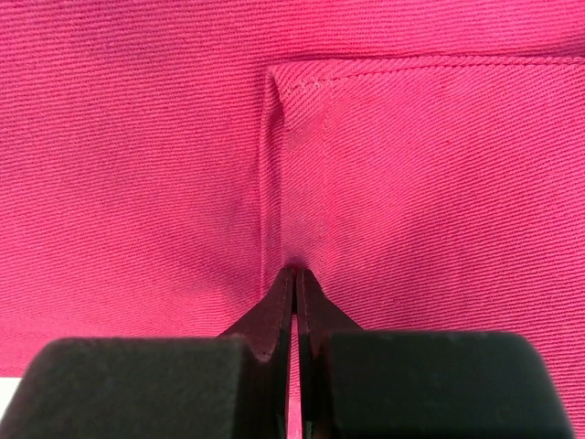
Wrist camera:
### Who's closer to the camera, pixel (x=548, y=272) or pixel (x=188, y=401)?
pixel (x=188, y=401)

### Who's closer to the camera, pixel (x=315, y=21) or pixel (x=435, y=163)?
pixel (x=315, y=21)

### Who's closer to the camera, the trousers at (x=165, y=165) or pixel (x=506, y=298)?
the trousers at (x=165, y=165)

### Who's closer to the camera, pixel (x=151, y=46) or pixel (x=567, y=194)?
pixel (x=151, y=46)

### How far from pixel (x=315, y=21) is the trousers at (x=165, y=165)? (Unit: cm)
6.6 centimeters

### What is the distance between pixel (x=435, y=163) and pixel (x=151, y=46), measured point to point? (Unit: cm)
9.9 centimeters

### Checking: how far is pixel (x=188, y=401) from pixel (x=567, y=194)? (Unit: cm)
14.5 centimeters

